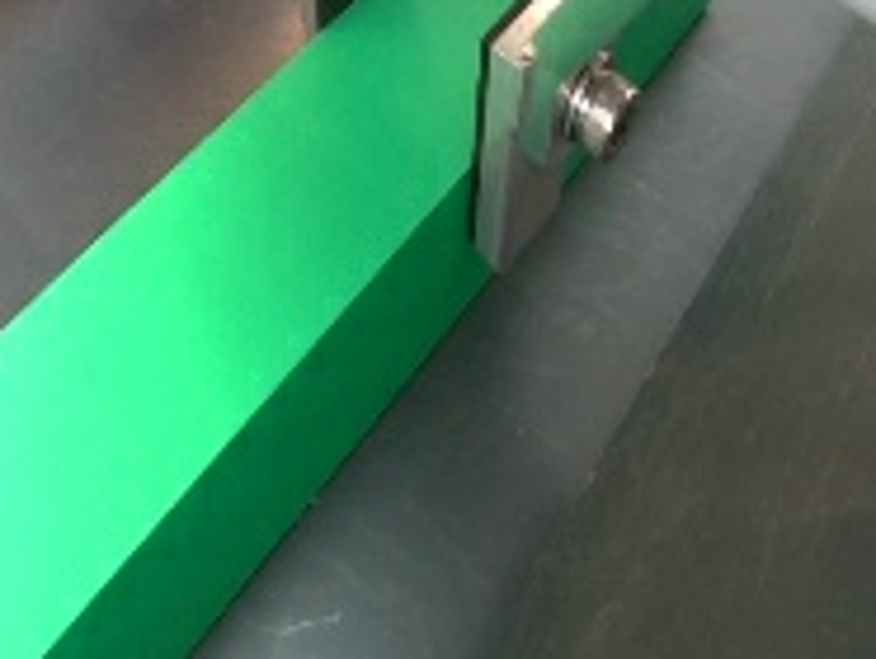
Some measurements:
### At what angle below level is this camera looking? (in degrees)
60 degrees

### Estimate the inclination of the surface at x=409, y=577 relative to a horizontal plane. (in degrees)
0 degrees

